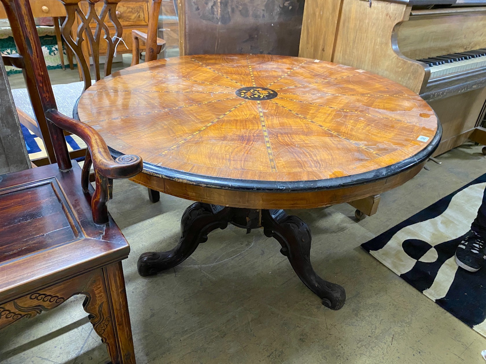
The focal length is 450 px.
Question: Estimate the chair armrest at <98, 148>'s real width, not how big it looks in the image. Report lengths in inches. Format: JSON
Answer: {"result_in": 2.5}

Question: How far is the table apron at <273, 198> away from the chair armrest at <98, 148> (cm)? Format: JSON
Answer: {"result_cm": 53.3}

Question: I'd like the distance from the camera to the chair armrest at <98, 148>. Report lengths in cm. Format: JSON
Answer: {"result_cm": 131.5}

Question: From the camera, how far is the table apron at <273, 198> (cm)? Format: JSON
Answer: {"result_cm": 134.9}

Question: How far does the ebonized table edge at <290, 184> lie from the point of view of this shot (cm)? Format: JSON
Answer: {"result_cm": 131.6}

